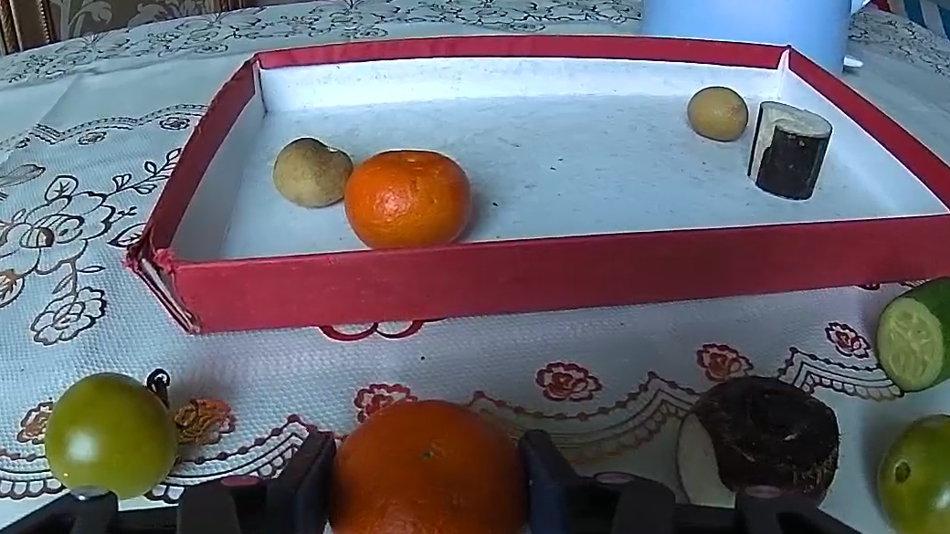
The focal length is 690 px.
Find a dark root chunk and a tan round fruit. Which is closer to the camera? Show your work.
Dark root chunk: pixel (767, 435), depth ≈ 14.9 cm
Tan round fruit: pixel (308, 171), depth ≈ 26.8 cm
Depths: 14.9 < 26.8
Closer to the camera: dark root chunk
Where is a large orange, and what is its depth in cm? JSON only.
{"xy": [429, 495], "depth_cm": 12.5}
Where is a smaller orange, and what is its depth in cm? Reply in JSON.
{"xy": [408, 198], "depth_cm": 23.2}
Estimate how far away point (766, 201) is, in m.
0.277
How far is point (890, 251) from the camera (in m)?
0.217
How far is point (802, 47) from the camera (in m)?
0.373
